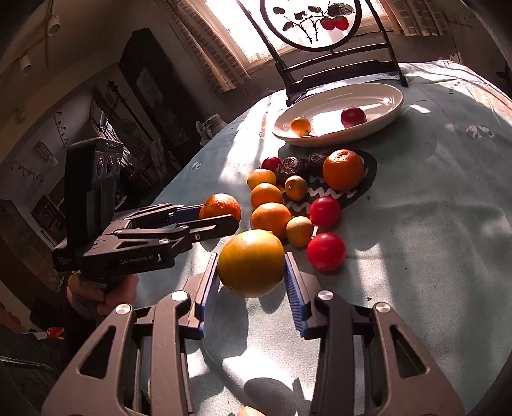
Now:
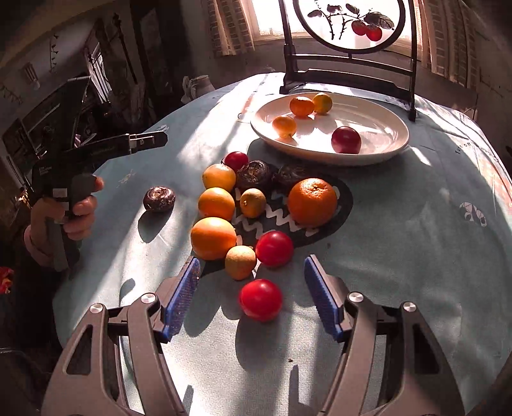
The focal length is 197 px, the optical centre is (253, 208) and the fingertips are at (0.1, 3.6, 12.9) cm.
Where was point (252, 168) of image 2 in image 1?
[286, 163]
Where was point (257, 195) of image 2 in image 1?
[297, 179]
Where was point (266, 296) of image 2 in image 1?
[330, 244]
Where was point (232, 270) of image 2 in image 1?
[295, 236]
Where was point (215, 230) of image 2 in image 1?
[271, 209]
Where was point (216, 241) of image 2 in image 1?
[274, 218]
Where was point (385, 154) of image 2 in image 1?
[389, 114]
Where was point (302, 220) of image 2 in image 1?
[340, 186]
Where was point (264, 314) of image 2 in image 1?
[333, 261]
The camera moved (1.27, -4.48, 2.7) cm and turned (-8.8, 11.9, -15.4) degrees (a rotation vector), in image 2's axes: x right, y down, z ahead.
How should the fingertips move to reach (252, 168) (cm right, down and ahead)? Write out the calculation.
Match in image 1: (286, 163)
Lens distortion: small
Corrected for the turn = (286, 163) rotated by (8.8, -11.9, 15.4) degrees = (261, 137)
Disparity in y = 137 - 168 = -31 px
Pixels from centre = 137 - 208 = -71 px
Depth = (focal length * move down - pixels from centre * move ahead) / disparity = (197 * (-4.48) - (-71) * 2.7) / (-31) = (-882.56 - (-191.7)) / (-31) = -690.86 / (-31) = 22.3 cm
Right of the camera = (x - centre x) * depth / focal length = (252 - 253) * 22.3 / 197 = -0.1 cm
Down from the camera = (y - centre y) * depth / focal length = (168 - 208) * 22.3 / 197 = -4.5 cm
From the fingertips = (right, down, depth) - fingertips = (-0.1, -4.5, 22.3) - (0.1, 3.6, 12.9) = (-0.2, -8.1, 9.4) cm
Between the fingers? no
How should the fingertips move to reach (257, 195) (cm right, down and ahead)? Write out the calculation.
Match in image 1: (297, 179)
Lens distortion: small
Corrected for the turn = (297, 179) rotated by (8.8, -11.9, 15.4) degrees = (267, 156)
Disparity in y = 156 - 195 = -39 px
Pixels from centre = 156 - 208 = -52 px
Depth = (focal length * move down - pixels from centre * move ahead) / disparity = (197 * (-4.48) - (-52) * 2.7) / (-39) = (-882.56 - (-140.4)) / (-39) = -742.16 / (-39) = 19.0 cm
Right of the camera = (x - centre x) * depth / focal length = (257 - 253) * 19.0 / 197 = 0.4 cm
Down from the camera = (y - centre y) * depth / focal length = (195 - 208) * 19.0 / 197 = -1.3 cm
From the fingertips = (right, down, depth) - fingertips = (0.4, -1.3, 19.0) - (0.1, 3.6, 12.9) = (0.3, -4.9, 6.1) cm
Between the fingers? no
